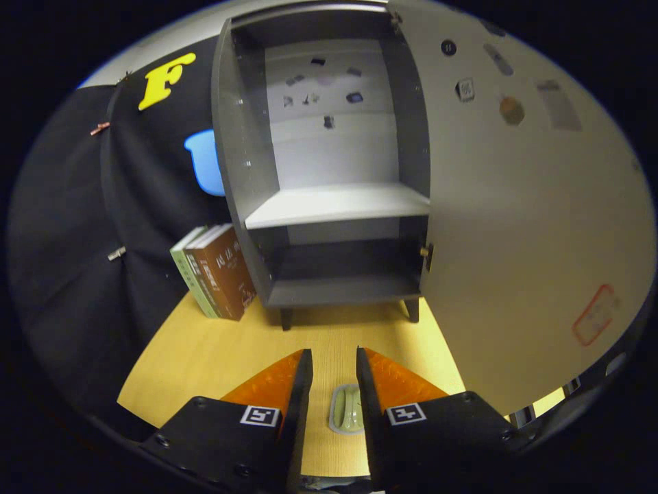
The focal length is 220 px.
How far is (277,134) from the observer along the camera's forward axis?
53.3 cm

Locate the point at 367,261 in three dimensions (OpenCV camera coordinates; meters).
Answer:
(0.095, 0.039, 0.544)

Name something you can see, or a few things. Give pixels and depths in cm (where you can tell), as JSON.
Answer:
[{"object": "cabinet door", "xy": [527, 226]}, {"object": "light wooden tabletop", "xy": [205, 356], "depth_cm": 40.2}]

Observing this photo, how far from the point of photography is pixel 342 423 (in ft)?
0.78

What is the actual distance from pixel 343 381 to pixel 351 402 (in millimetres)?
61

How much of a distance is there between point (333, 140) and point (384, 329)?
0.55 meters

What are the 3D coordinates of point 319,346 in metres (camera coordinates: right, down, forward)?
(-0.022, 0.238, 0.426)

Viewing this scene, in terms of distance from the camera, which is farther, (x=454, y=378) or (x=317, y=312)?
(x=317, y=312)

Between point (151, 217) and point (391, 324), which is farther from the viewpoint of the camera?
point (151, 217)

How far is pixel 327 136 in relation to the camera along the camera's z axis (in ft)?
1.75

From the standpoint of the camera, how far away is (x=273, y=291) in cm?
45.8

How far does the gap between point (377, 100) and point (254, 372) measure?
80.9 cm

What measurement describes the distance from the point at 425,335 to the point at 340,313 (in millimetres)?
211

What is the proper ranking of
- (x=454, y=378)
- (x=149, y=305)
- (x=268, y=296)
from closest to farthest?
1. (x=454, y=378)
2. (x=268, y=296)
3. (x=149, y=305)

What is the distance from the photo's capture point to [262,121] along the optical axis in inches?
17.88

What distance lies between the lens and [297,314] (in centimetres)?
53.3

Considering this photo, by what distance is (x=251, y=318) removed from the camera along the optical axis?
1.755ft

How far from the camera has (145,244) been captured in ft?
2.09
